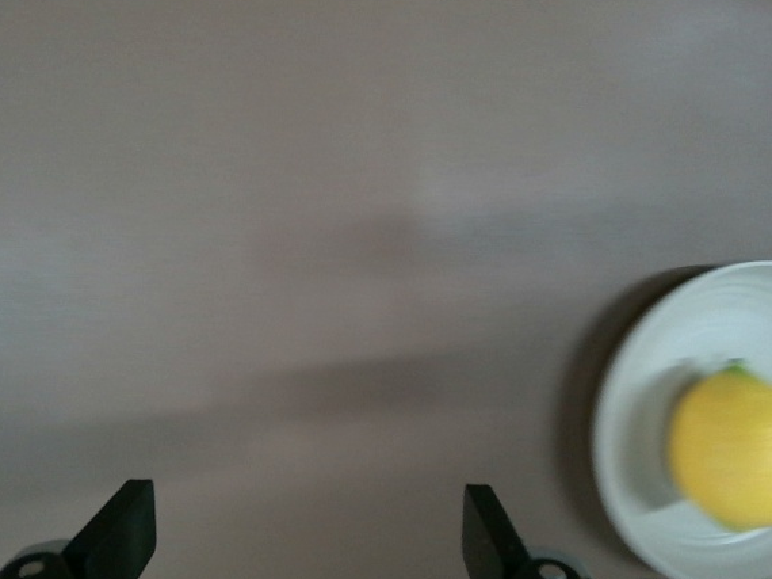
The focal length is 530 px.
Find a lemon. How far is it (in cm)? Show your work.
Position in the image: (725, 448)
Edges: (719, 370), (719, 522)
Apparent span = 522 - 370 = 152 px
Real span ≈ 8.3 cm
Distance from the camera = focal length · real span / apparent span = 530 · 8.3 / 152 = 28.9 cm
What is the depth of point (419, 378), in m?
0.300
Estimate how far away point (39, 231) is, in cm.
26.7
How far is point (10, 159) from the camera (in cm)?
26.2
